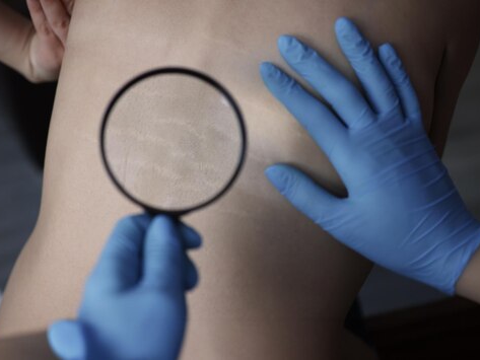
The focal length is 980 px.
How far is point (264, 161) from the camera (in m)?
0.636
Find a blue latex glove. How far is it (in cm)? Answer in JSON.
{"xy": [374, 162], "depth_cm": 67.4}
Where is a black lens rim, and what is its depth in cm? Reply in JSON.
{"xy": [208, 82], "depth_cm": 60.1}
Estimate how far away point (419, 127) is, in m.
0.685
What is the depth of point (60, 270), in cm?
64.4
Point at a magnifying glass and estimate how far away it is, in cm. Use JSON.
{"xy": [173, 140], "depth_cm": 61.8}
